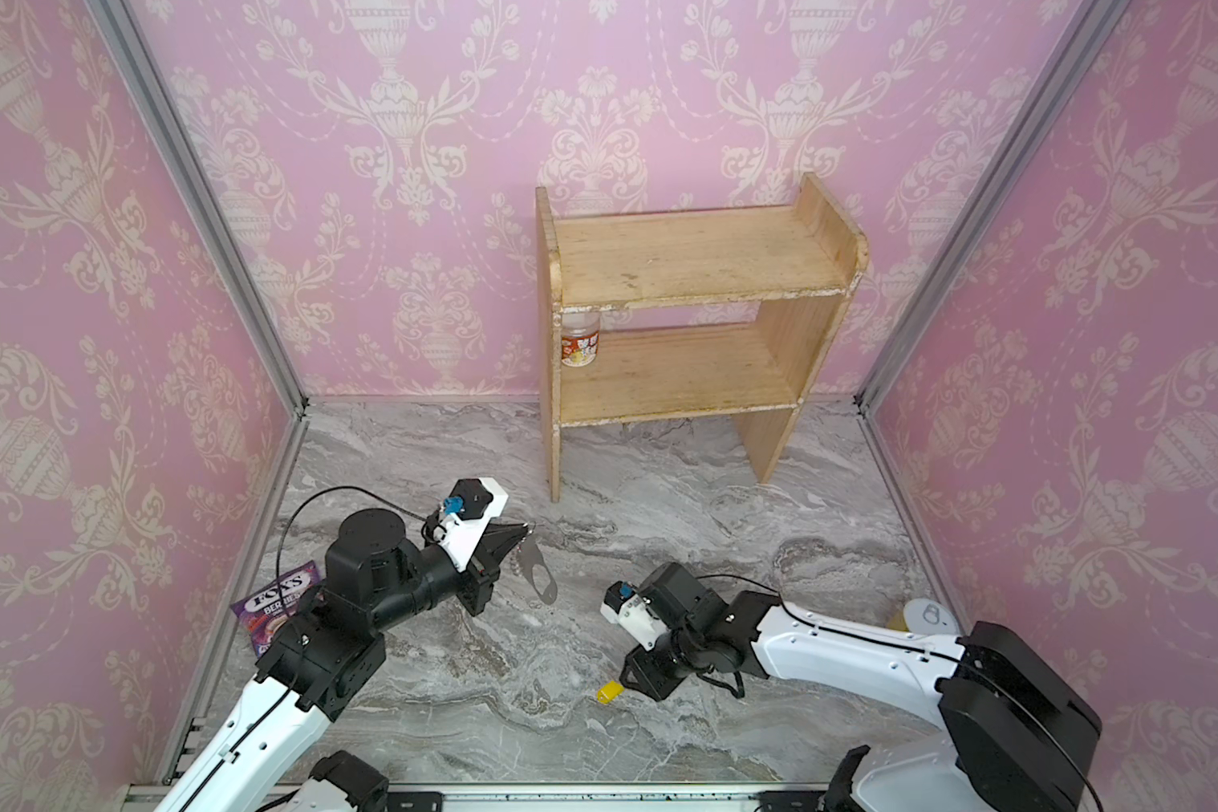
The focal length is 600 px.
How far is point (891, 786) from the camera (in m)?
0.58
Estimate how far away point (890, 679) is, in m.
0.49
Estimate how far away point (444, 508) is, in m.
0.55
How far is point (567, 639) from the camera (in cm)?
90.6
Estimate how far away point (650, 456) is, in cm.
114.3
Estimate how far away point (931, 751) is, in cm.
54.2
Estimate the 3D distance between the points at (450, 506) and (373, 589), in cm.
9.8
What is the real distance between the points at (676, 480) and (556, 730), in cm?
49.3
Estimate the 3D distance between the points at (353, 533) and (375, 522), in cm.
2.2
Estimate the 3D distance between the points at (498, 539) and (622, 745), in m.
0.39
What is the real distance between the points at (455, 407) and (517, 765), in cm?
69.1
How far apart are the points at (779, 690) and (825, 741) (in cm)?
8.2
